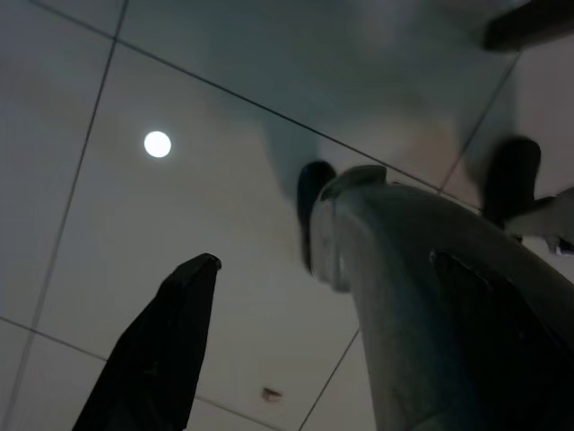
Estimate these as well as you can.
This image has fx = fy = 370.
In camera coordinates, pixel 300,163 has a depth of twenty-four inches.
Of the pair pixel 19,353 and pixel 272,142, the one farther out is pixel 19,353.
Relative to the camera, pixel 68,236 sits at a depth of twenty-five inches.
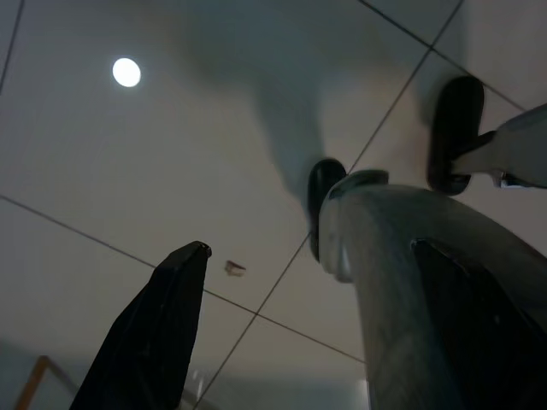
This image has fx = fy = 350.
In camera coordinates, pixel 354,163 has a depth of twenty-five inches.
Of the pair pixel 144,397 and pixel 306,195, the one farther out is pixel 306,195.
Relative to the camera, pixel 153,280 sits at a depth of three inches.
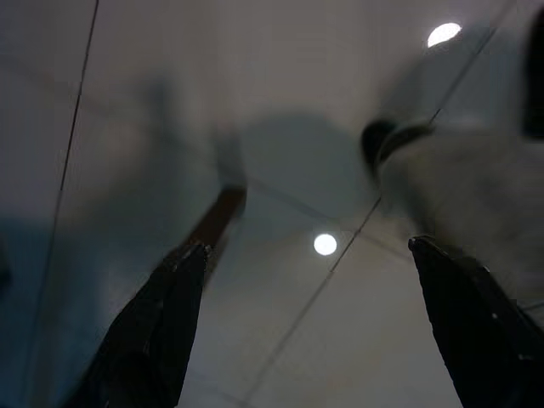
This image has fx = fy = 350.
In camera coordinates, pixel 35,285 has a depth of thirty-three inches.
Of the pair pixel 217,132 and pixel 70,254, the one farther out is pixel 70,254.
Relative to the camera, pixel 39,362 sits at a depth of thirty-six inches.
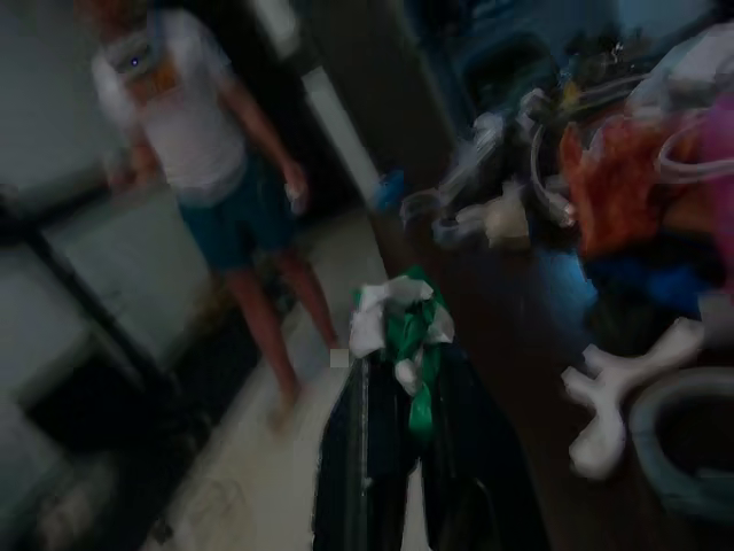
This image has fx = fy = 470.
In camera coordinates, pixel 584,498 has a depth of eight inches.
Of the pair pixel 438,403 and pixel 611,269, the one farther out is pixel 611,269.
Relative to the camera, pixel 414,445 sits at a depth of three inches.
